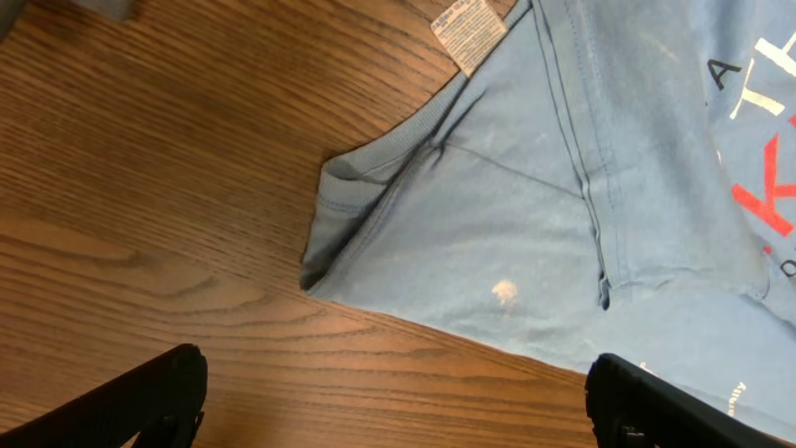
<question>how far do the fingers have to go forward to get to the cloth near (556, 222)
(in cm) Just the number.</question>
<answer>12.7</answer>
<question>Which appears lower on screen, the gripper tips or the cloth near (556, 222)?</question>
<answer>the gripper tips</answer>
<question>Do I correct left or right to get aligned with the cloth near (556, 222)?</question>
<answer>right</answer>
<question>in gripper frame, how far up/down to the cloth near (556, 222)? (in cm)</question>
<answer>down by 2.3</answer>
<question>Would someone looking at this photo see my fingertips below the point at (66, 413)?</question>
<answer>no</answer>
